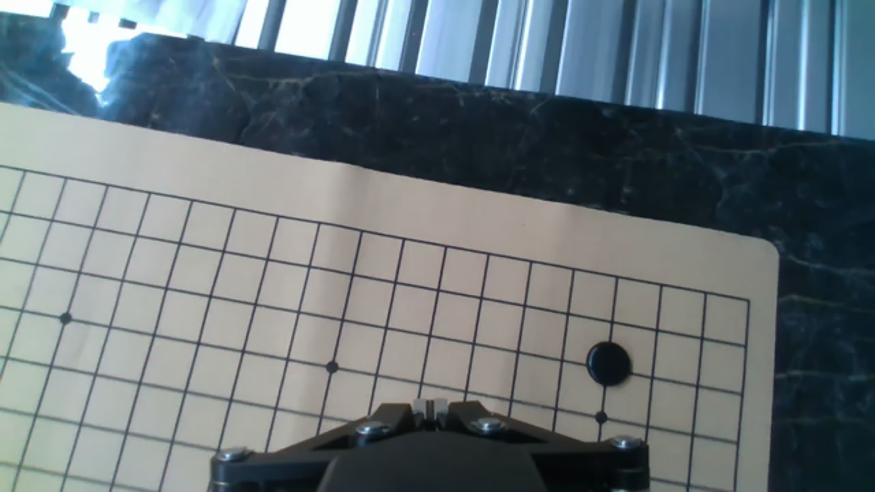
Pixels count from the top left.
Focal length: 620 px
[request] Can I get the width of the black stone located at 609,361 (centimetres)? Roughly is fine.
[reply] Close to 2 cm.
